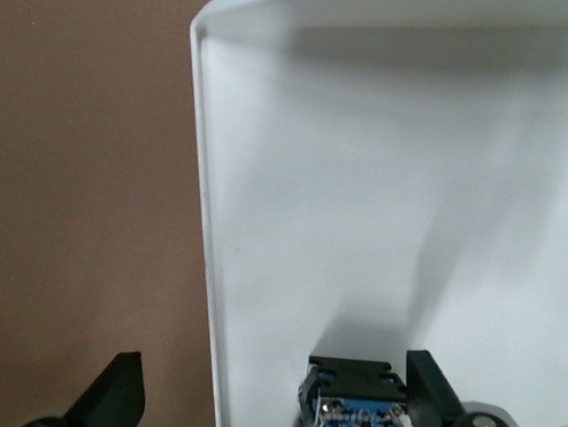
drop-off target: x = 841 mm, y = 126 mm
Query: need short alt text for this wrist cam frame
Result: Gripper over an empty white tray
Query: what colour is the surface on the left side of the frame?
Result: It's brown.
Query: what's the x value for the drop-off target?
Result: The drop-off target's x is 841 mm.
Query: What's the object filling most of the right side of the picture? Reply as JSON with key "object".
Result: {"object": "white tray or bin with raised edges"}
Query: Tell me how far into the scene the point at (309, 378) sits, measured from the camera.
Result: About 16.3 cm.
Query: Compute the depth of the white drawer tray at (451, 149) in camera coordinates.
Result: About 16.3 cm.
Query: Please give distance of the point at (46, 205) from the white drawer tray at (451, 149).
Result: About 25.1 cm.
